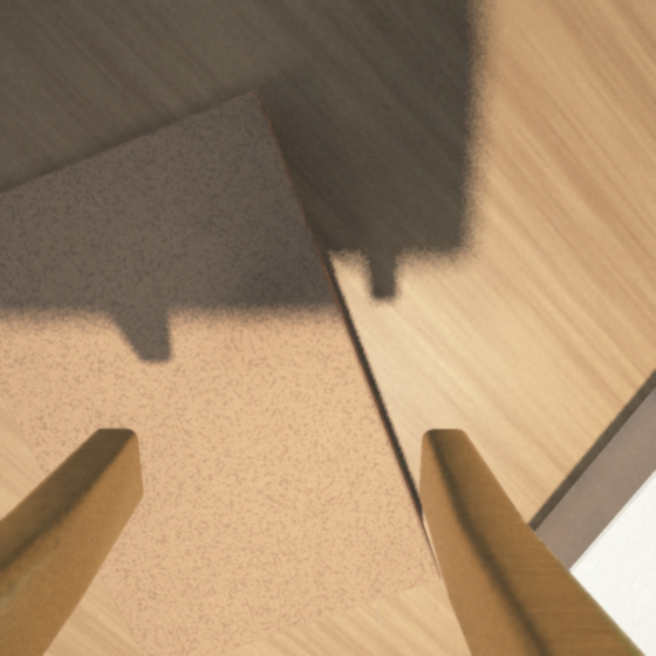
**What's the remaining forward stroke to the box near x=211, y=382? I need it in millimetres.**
The box near x=211, y=382 is 46 millimetres ahead.

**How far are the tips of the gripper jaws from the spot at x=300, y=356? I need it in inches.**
The gap is 1.9 inches.

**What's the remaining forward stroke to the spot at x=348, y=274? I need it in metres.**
Roughly 0.078 metres.

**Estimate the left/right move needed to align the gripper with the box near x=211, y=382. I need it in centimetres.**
2.4 centimetres left, more or less.

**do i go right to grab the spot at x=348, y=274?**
Yes

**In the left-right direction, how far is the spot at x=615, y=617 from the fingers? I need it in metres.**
I'd say 0.105 metres right.

